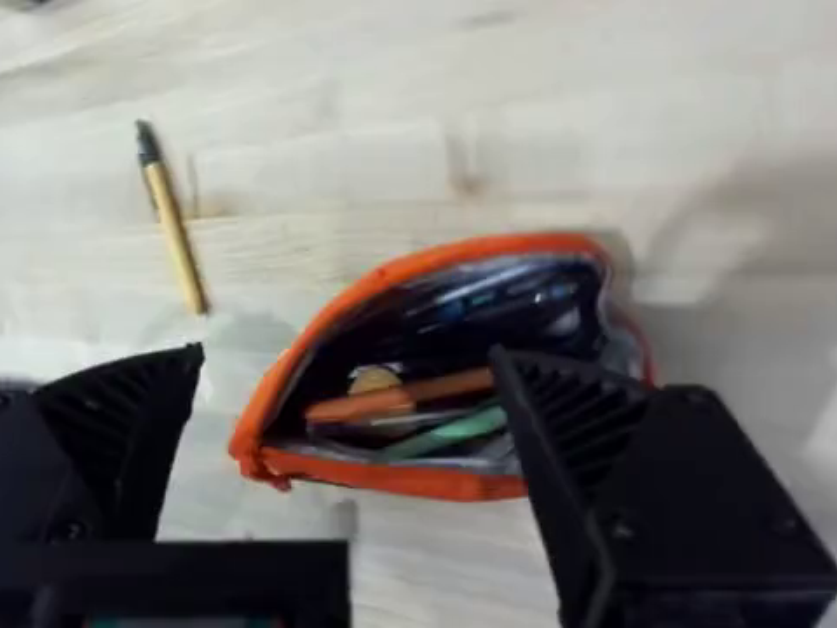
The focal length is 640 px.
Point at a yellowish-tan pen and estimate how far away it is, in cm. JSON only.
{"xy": [171, 213], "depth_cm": 45.2}
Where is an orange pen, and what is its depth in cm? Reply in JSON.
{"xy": [398, 400], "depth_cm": 33.4}
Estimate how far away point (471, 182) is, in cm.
35.0
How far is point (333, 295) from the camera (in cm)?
39.9
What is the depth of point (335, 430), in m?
0.345
